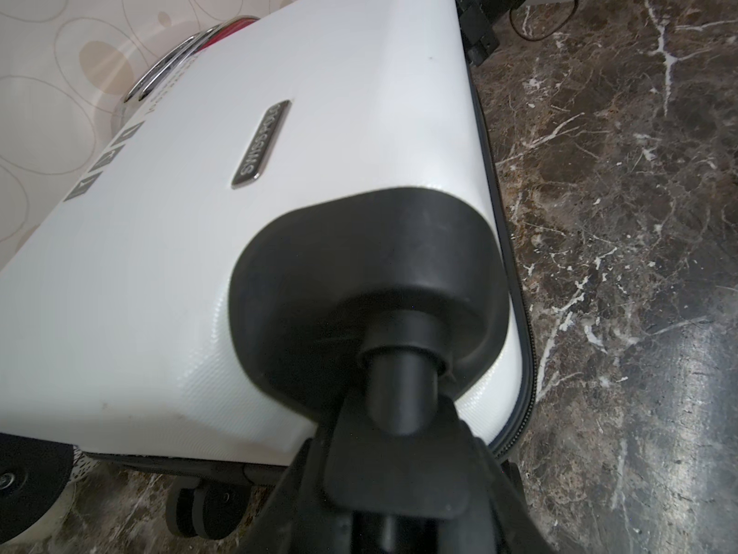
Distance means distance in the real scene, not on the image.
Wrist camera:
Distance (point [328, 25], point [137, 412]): 216 mm
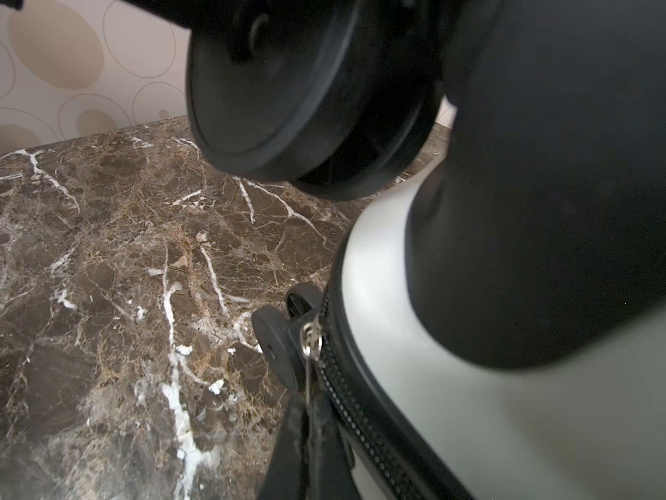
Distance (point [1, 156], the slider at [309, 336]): 525 mm
